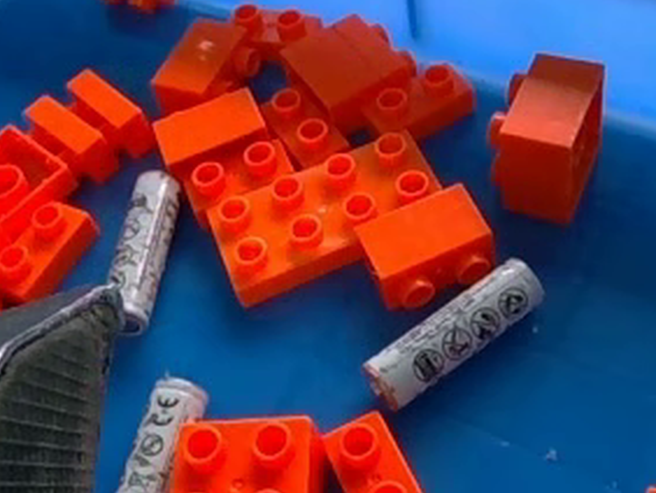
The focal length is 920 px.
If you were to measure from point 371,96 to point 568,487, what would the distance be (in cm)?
12.2

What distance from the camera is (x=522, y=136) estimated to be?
222 mm

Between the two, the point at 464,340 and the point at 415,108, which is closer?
the point at 464,340

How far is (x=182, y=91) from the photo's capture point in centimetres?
27.6

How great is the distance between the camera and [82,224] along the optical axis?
260 mm

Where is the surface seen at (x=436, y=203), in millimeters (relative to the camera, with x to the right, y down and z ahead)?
(27, -11, 229)

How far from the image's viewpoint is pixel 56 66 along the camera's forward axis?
1.032 feet

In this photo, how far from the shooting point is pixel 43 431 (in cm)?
7.9

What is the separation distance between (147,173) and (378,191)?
2.63 inches

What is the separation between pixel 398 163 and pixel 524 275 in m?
0.049

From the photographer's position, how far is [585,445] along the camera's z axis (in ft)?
0.653

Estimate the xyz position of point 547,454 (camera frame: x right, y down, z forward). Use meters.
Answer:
(0.048, 0.046, 0.199)

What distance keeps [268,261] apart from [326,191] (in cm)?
2.6

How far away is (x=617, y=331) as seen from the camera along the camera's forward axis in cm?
21.3

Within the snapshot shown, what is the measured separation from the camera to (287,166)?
25.6 cm

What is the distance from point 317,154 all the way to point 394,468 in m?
0.097

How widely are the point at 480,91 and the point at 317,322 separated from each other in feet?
0.288

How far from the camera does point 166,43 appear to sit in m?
0.310

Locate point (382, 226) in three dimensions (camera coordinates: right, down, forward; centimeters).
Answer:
(1.4, -0.5, 22.8)
